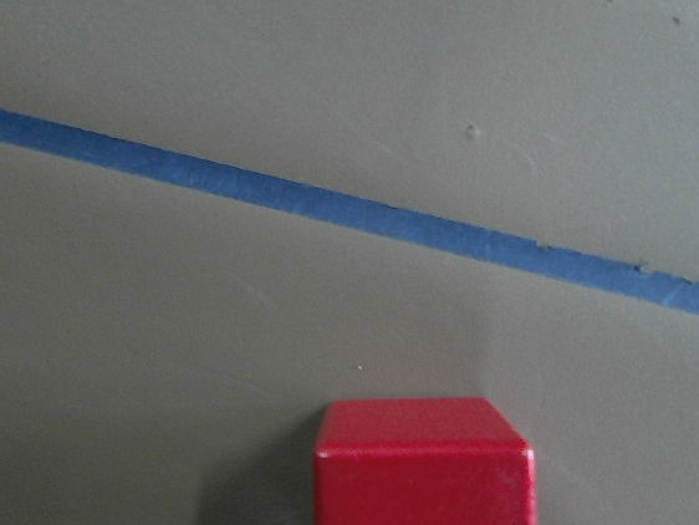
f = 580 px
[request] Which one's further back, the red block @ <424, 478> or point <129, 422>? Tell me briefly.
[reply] Point <129, 422>, by depth.
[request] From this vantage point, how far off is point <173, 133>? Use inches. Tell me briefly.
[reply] I'd say 7.0 inches.
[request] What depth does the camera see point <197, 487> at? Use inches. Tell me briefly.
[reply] I'd estimate 7.0 inches.
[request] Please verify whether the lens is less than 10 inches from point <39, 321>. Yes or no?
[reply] Yes
